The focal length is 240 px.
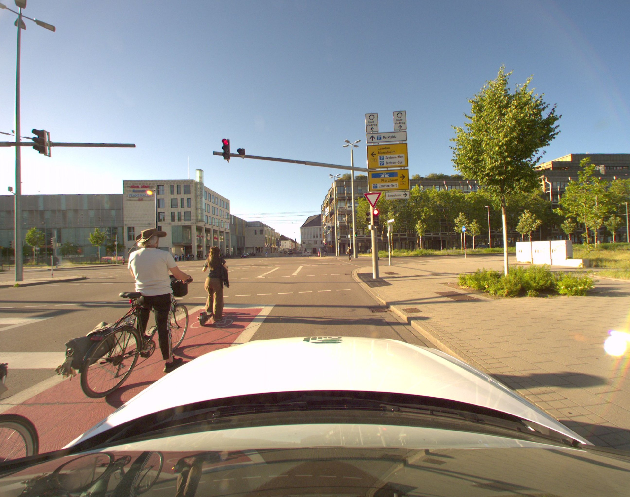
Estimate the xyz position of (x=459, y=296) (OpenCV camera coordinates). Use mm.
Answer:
(3776, 1322, 6374)

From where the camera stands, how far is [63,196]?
59.3 m

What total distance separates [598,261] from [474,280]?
39.6ft

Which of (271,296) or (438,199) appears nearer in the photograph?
(271,296)

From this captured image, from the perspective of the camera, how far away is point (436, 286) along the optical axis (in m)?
8.10

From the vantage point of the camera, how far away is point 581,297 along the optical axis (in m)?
5.54

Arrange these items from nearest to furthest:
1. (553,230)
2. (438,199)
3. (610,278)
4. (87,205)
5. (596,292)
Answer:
(596,292) < (610,278) < (438,199) < (87,205) < (553,230)

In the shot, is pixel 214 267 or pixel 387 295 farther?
pixel 387 295

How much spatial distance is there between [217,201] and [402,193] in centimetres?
7683

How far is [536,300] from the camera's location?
5534mm

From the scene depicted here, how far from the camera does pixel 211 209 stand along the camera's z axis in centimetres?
7269

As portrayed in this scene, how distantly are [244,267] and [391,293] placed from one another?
16176 mm

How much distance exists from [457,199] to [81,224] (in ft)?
307

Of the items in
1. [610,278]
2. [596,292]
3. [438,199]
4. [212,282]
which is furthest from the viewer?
[438,199]

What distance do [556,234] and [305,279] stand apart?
295 ft

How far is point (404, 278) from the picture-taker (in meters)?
10.7

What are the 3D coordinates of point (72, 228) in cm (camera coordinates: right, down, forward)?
(-6202, -460, 5928)

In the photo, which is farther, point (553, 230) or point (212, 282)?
point (553, 230)

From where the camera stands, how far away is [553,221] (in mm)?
63554

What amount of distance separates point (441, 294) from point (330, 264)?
15.3m

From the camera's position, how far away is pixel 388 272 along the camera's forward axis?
532 inches

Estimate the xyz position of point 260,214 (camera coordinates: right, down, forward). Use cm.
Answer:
(-847, -462, 3396)

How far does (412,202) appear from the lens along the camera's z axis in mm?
57575
